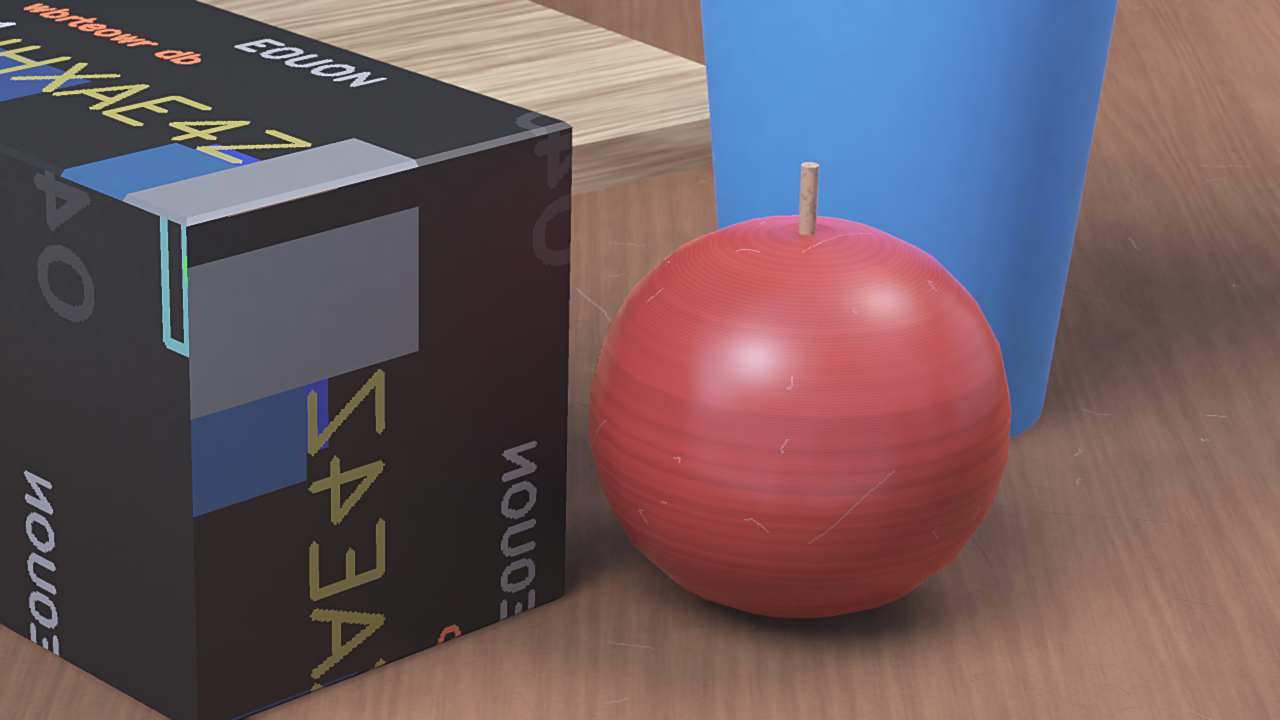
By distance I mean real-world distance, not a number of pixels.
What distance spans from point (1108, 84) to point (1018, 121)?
23.6cm

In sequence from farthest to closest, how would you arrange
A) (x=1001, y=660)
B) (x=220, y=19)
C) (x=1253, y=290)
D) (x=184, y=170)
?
(x=1253, y=290) > (x=220, y=19) > (x=1001, y=660) > (x=184, y=170)

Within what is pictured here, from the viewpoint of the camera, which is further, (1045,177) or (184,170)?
(1045,177)

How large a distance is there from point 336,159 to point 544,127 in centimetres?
3.3

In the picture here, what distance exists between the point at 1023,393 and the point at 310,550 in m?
0.150

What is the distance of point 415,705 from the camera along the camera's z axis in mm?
476

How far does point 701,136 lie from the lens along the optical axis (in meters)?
0.706

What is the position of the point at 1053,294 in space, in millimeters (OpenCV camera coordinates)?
(68, -11, 568)

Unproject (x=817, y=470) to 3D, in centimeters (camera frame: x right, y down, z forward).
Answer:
(2.4, 1.5, 47.4)

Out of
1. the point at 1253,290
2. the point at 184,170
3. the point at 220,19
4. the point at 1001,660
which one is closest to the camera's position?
the point at 184,170

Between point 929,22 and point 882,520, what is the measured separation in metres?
0.092

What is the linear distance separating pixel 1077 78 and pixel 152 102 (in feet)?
0.498

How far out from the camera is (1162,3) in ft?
2.759

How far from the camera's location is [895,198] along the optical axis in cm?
54.5

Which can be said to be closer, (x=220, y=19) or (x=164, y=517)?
(x=164, y=517)

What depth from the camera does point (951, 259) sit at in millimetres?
550

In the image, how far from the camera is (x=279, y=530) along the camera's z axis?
465 millimetres

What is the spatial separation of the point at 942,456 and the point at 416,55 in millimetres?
290

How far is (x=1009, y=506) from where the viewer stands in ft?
1.793

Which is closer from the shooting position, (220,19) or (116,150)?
(116,150)

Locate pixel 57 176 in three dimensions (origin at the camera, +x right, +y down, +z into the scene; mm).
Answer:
(-77, -24, 458)

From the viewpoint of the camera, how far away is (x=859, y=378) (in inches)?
18.69

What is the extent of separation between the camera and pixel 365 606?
18.92 inches
